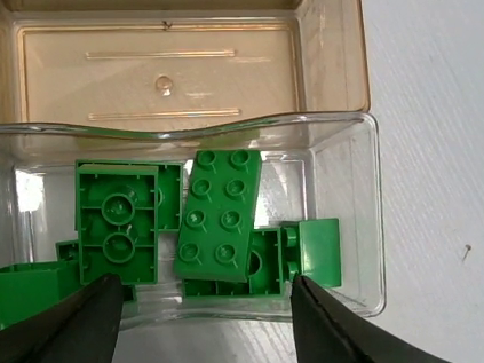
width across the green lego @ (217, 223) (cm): 3.0
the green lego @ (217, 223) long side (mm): 60
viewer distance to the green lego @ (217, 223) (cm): 19.7
